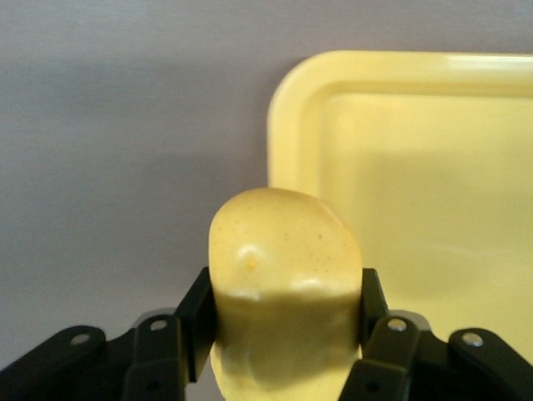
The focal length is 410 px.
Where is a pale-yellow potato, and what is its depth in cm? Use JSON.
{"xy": [284, 261], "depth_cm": 12.9}
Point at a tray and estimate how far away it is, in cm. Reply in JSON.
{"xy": [486, 176], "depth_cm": 22.9}
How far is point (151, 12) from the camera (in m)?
0.224
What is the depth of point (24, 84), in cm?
24.3
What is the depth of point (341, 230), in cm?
14.6
